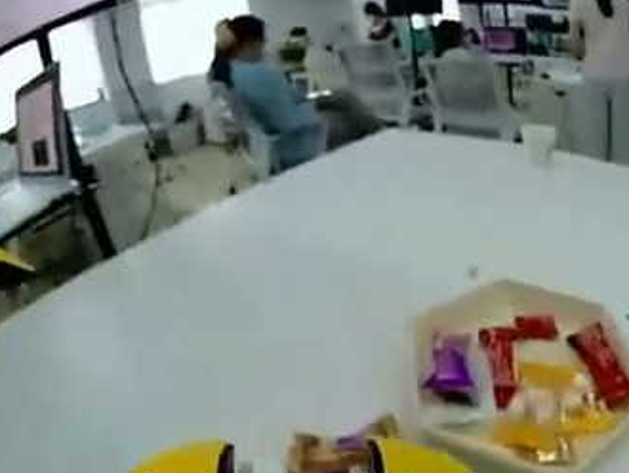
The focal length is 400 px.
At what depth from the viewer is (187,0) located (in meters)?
4.358

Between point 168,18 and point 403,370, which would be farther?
point 168,18

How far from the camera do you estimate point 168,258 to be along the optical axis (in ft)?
1.897

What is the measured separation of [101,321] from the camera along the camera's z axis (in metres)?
0.448

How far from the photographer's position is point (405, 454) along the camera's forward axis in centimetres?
9.1

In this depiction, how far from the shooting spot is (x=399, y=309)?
0.403 meters

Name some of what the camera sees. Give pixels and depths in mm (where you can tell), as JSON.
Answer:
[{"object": "orange snack packet", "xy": [340, 451], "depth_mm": 244}, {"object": "hexagonal wooden tray", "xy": [517, 292], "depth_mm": 357}, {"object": "stand", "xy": [84, 189]}]

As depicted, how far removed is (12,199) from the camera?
2.385 feet

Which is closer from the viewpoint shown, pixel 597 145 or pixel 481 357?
pixel 481 357

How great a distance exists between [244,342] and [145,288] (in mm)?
199

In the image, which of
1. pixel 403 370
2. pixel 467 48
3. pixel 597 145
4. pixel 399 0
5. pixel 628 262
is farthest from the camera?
pixel 399 0

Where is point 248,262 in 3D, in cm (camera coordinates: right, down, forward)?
(-8.8, 3.4, 53.5)

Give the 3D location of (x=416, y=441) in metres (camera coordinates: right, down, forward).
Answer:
(0.076, 0.149, 0.263)

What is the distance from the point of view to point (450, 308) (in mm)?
351

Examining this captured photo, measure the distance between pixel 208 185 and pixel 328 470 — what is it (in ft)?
10.728

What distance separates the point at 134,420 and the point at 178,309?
6.57 inches

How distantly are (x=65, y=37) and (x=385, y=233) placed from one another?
15.388ft

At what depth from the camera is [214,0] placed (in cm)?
458.6
